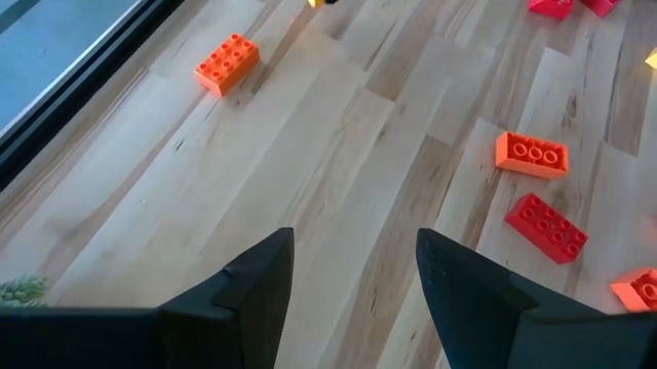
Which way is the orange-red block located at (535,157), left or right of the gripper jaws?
right

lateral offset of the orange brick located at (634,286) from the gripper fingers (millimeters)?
257 millimeters right

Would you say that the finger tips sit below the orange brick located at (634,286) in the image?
no

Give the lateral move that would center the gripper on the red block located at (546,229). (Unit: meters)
0.187 meters right

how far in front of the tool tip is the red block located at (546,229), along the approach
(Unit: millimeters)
approximately 175 millimeters

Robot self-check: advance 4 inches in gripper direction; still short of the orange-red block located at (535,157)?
yes

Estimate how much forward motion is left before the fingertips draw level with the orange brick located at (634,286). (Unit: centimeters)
approximately 14.7 centimeters

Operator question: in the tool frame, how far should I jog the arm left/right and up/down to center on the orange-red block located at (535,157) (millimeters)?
193 millimeters right, 29 millimeters down

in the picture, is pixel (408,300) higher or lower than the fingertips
lower

